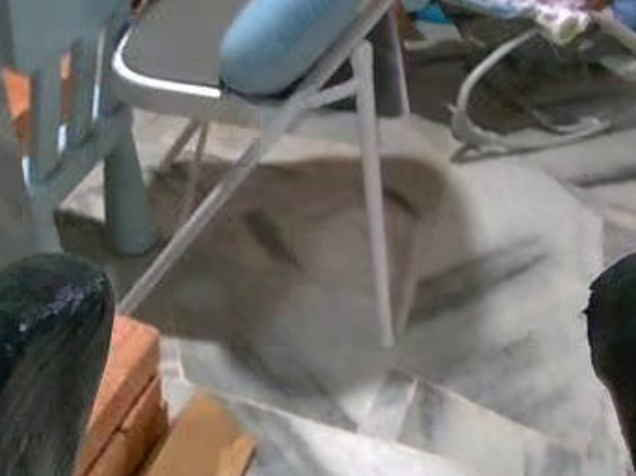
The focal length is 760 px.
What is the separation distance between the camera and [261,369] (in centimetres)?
111.1

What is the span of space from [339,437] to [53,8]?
0.655 m

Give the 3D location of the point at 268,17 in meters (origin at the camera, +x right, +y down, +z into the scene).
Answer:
(-0.054, -0.240, 0.818)

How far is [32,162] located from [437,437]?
65.4 cm

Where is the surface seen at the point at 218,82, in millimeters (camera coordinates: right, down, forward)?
(-124, -192, 927)

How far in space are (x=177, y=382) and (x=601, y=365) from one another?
1.016 meters

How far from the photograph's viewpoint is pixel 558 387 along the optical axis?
1.154 m

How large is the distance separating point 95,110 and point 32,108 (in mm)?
161

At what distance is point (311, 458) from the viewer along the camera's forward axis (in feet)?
3.297

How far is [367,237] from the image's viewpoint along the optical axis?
1.366 metres

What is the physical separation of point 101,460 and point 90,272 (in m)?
0.793

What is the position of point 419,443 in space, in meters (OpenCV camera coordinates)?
(0.140, 0.285, 1.045)

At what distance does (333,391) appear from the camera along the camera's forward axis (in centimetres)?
109.6

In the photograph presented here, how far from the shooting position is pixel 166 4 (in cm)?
106.9

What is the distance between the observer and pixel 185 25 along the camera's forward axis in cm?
102.7

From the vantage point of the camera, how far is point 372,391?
1.105m

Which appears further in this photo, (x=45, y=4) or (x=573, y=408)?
(x=573, y=408)

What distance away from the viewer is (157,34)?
1.000 m

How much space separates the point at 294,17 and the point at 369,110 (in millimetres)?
156
